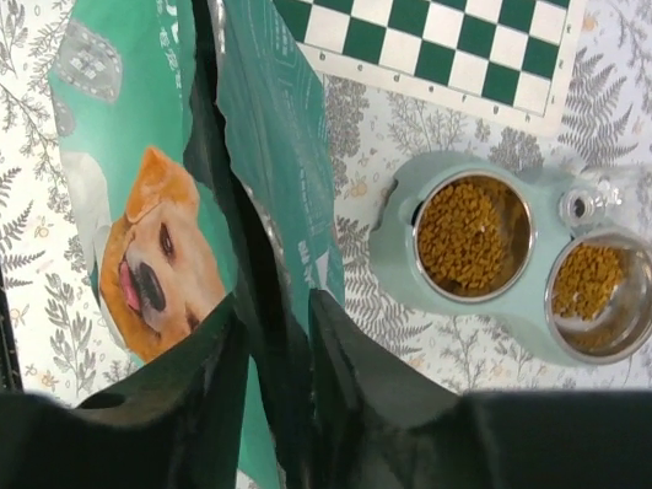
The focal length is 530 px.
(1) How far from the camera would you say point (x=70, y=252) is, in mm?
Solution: Roughly 437 millimetres.
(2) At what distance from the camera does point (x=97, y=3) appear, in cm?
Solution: Looks like 20.4 centimetres.
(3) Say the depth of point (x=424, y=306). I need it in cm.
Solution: Roughly 50.8 centimetres.
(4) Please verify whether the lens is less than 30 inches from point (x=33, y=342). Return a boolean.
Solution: true
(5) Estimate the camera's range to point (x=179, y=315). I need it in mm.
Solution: Approximately 215 millimetres.
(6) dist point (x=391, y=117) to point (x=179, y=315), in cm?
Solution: Straight line: 35.4 centimetres.
